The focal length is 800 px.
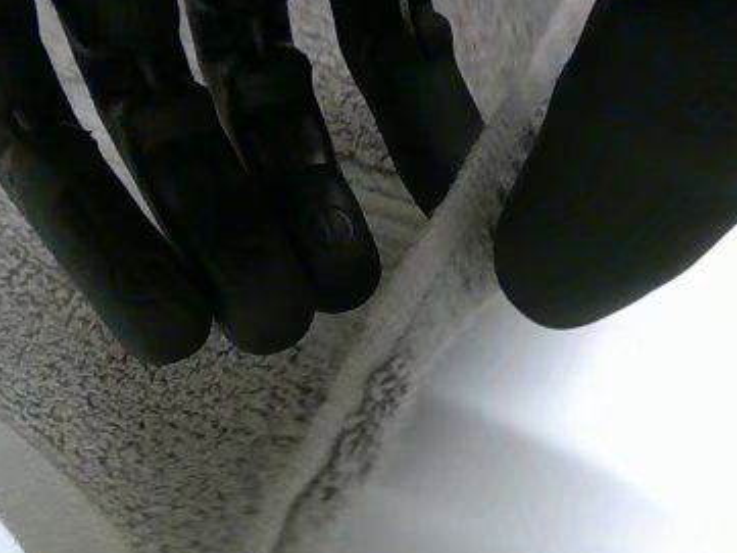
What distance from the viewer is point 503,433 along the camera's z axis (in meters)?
0.212

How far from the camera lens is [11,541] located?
0.746 ft

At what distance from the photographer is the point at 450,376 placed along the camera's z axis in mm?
222

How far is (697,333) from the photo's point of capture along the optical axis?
21.7cm

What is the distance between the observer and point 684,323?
21.9cm

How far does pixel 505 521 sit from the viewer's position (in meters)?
0.202

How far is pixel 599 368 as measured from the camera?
0.217 m

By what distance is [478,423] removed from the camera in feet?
0.704

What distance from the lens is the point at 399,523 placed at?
0.675 ft
